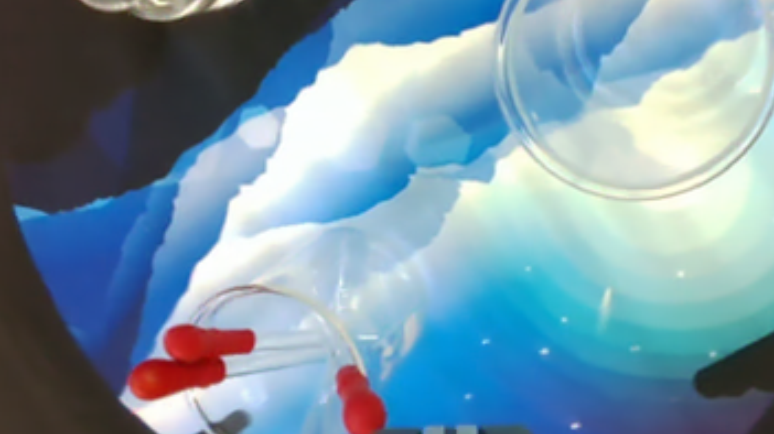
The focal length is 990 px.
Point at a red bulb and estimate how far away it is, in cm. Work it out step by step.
Location: (157, 380)
Opposite edges: (129, 380), (221, 380)
Span in the image = 221 - 129 = 92 px
Real span ≈ 3.2 cm
Depth = focal length · real span / span in the image = 990 · 3.2 / 92 = 34.4 cm
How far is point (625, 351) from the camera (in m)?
0.406
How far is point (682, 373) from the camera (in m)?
0.402
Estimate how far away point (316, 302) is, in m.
0.438
